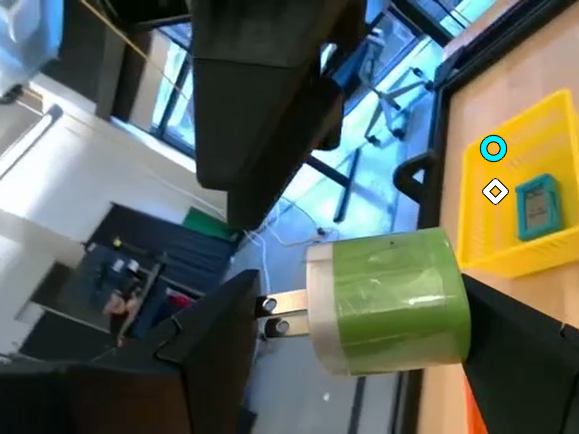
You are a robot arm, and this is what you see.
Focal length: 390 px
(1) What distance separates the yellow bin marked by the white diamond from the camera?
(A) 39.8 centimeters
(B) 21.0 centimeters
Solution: (A)
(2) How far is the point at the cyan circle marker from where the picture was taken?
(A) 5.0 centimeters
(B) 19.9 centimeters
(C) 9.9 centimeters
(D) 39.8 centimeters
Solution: (D)
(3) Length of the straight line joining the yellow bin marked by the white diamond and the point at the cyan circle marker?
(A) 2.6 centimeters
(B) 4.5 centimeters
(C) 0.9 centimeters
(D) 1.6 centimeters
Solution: (B)
